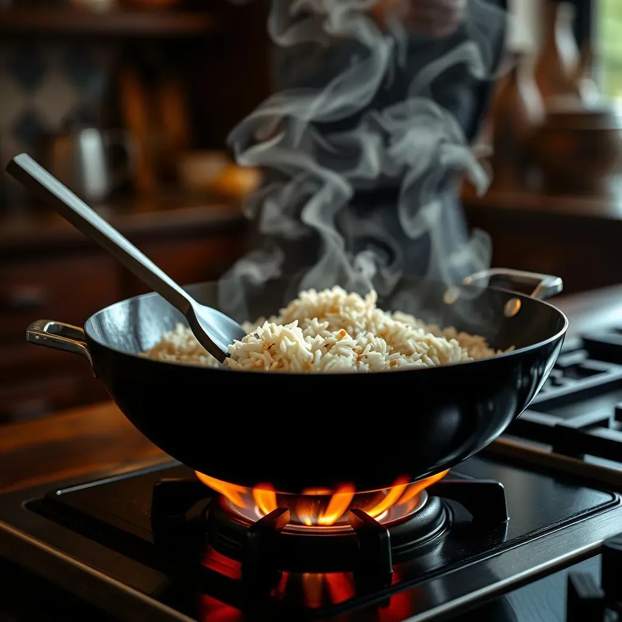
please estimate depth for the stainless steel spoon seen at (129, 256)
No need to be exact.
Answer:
About 109cm.
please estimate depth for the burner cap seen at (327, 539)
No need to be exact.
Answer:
About 99cm.
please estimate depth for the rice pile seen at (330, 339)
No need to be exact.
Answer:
About 102cm.
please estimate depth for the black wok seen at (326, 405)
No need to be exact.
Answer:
About 91cm.
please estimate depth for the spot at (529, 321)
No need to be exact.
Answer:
About 113cm.
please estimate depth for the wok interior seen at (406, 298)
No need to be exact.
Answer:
About 124cm.
